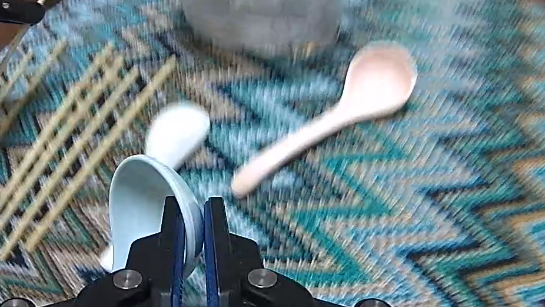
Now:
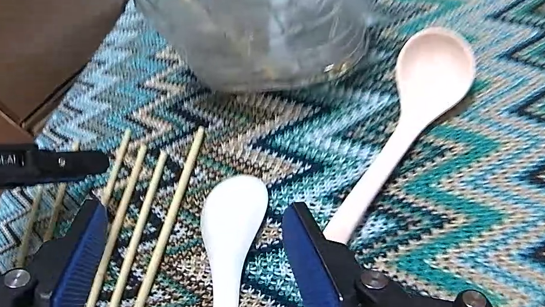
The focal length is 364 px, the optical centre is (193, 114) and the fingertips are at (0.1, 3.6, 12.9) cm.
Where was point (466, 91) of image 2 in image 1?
[400, 105]
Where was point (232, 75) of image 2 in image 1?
[215, 23]
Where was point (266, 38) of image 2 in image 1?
[253, 4]
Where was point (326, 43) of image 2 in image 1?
[300, 24]
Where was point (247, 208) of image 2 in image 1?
[189, 131]
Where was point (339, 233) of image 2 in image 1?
[254, 174]
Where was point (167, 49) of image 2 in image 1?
out of view
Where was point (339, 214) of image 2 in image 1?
[259, 159]
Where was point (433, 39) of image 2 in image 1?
[390, 53]
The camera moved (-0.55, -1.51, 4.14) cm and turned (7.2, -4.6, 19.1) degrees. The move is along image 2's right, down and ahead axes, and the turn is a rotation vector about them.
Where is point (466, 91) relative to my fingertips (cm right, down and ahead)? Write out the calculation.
Match in image 1: (400, 105)
Lens distortion: too large to triangulate
Estimated depth ≈ 15.6 cm
Right of the camera ≈ 14.8 cm
Down from the camera ≈ -1.3 cm
Offset = (right, down, depth) - fingertips = (14.8, -1.3, 15.6) - (0.1, 3.6, 12.9) = (14.7, -4.9, 2.7) cm
Would closing now pinch that exact spot? no
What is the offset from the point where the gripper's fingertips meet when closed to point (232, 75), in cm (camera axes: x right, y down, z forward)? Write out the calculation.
Match in image 1: (215, 23)
Lens distortion: small
With the camera's turn undone = (215, 23) rotated by (-7.2, 4.6, -19.1) degrees = (220, 62)
Parallax in y = 62 - 75 = -13 px
Pixels from centre = 62 - 114 = -52 px
Depth = (focal length × move down - pixels from centre × move ahead) / parallax = (364 × (-1.51) - (-52) × 4.14) / (-13) = (-549.64 - (-215.28)) / (-13) = -334.36 / (-13) = 25.7 cm
Right of the camera = (x - centre x) × depth / focal length = (232 - 193) × 25.7 / 364 = 2.8 cm
Down from the camera = (y - centre y) × depth / focal length = (75 - 114) × 25.7 / 364 = -2.8 cm
Offset = (right, down, depth) - fingertips = (2.8, -2.8, 25.7) - (0.1, 3.6, 12.9) = (2.7, -6.4, 12.8) cm
Would closing now pinch that exact spot? no
